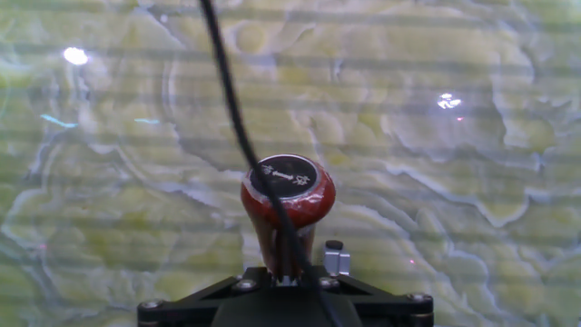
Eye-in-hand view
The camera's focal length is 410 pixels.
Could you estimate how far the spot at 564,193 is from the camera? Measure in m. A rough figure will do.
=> Looks like 0.39 m.
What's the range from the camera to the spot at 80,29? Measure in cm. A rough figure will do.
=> 38 cm, roughly.
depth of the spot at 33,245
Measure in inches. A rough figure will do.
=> Approximately 16 in.
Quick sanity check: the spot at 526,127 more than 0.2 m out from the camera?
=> Yes
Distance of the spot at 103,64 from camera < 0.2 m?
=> No
